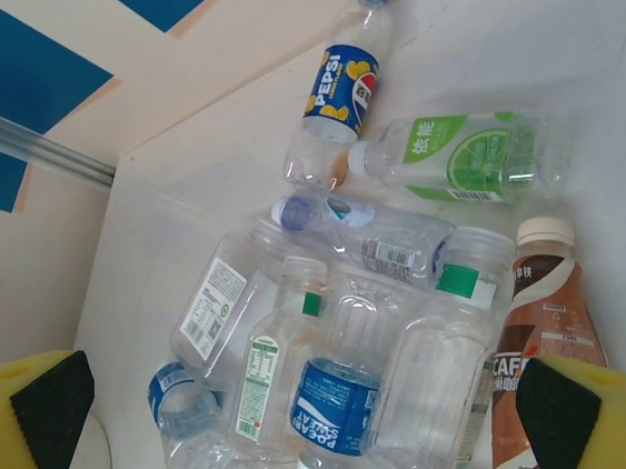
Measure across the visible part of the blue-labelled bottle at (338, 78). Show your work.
Actual size ≈ 5.6 cm
Edges: (318, 71), (373, 91)
Apparent size = sqrt((373 - 318)^2 + (91 - 71)^2) = 59 px
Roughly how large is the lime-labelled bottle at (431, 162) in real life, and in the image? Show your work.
Actual size ≈ 16.5 cm
Edges: (349, 168), (570, 153)
Apparent size = sqrt((570 - 349)^2 + (168 - 153)^2) = 222 px
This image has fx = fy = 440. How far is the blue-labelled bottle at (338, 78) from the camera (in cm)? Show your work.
Distance from the camera = focal length * actual size / apparent size = 440 * 5.6 / 59 = 41.8 cm
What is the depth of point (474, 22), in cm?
39.4
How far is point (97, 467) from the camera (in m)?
0.513
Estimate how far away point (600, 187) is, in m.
0.284
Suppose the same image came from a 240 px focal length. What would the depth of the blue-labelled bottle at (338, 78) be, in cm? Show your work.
Distance from the camera = focal length * actual size / apparent size = 240 * 5.6 / 59 = 22.8 cm
